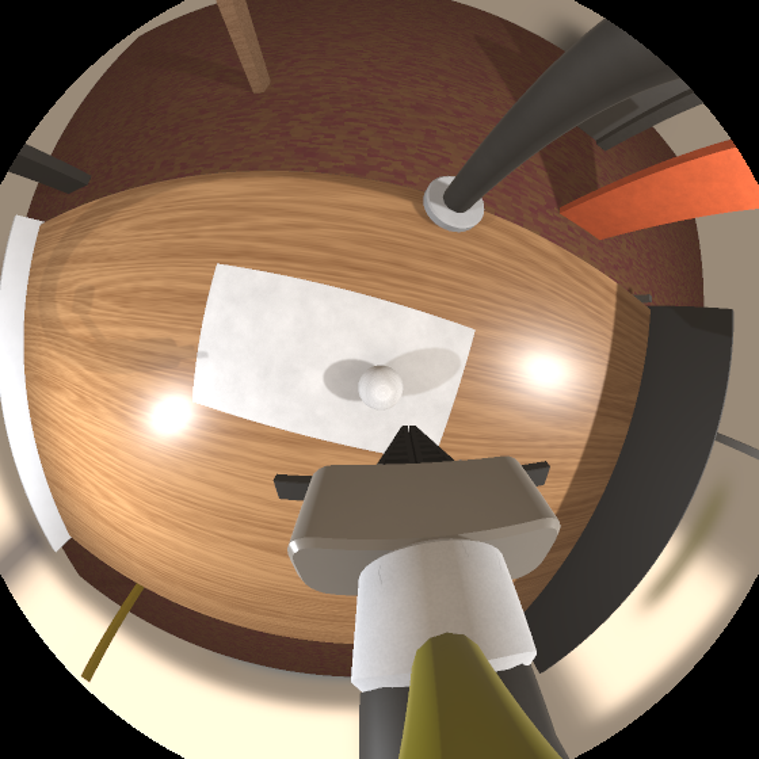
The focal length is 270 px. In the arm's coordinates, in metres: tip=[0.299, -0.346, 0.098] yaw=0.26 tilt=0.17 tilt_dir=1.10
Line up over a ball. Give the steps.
Ball: at (380, 388)
Spot straight below the gripper: (383, 384)
Error right in the picture: about -0.003 m
Error up in the picture: about -0.004 m
Picture right, in the arm's axes = (cos(yaw), sin(yaw)) = (cos(0.26), sin(0.26)) = (0.966, 0.257)
Picture up, in the arm's axes = (-sin(yaw), cos(yaw)) = (-0.257, 0.966)
Move = error right * picture right + error up * picture up = -0.003 * (0.966, 0.257) + (-0.004) * (-0.257, 0.966) = (-0.002, -0.005) m
Goal = tip + move = (0.299, -0.346) + (-0.002, -0.005) = (0.297, -0.351) m
Distance to move = sqrt((-0.002)^2 + (-0.005)^2) = 0.005 m
Lined up already (within 0.02 m)? 0.005 < 0.02, so yes
